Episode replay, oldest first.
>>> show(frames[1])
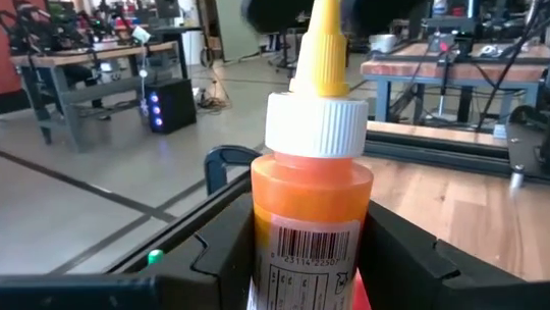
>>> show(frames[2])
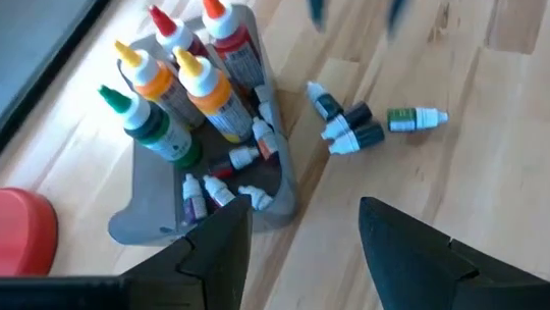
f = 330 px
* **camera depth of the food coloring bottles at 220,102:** 27 centimeters.
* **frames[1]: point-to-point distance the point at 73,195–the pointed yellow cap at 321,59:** 270 centimeters.
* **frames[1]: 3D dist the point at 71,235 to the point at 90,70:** 189 centimeters.
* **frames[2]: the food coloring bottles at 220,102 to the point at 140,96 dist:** 7 centimeters.
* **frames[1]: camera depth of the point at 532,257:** 30 centimeters.
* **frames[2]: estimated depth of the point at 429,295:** 7 centimeters.
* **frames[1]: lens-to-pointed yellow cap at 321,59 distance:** 8 centimeters.
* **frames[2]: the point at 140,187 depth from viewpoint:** 34 centimeters.
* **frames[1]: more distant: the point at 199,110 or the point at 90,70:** The point at 199,110.
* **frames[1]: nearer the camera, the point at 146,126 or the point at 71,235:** The point at 71,235.
